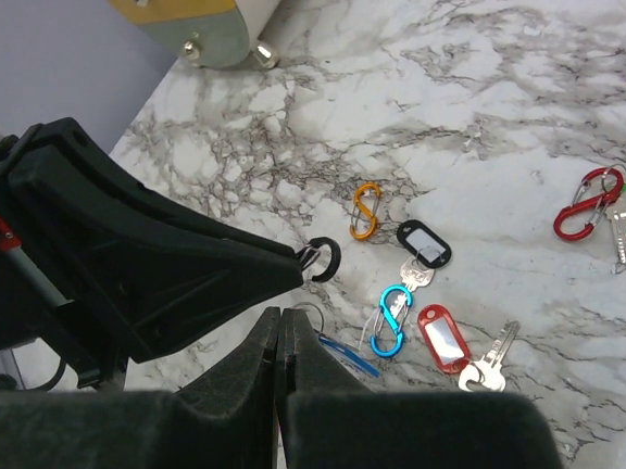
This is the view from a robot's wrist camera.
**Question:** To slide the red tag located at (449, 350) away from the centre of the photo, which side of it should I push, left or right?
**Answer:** left

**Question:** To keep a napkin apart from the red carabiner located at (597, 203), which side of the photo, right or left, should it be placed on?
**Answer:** left

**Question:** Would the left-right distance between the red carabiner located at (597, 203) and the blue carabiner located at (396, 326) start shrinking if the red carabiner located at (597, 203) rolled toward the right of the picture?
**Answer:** no

